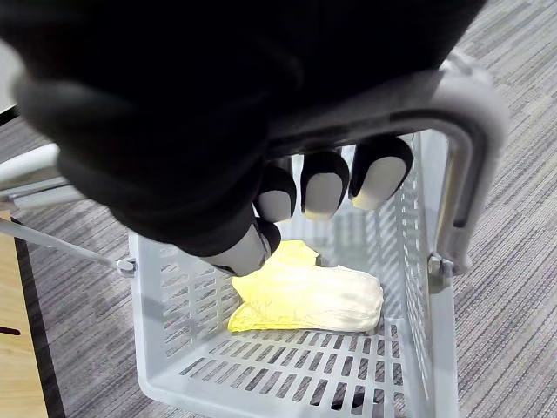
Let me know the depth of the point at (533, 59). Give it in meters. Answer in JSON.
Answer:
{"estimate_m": 0.642}
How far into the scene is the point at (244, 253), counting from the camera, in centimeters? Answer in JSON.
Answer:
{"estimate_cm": 9.5}
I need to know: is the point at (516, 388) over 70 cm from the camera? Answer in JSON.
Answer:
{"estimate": false}
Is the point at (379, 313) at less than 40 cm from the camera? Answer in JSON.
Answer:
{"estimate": true}
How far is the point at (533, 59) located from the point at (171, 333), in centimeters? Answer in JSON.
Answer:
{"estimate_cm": 99.7}
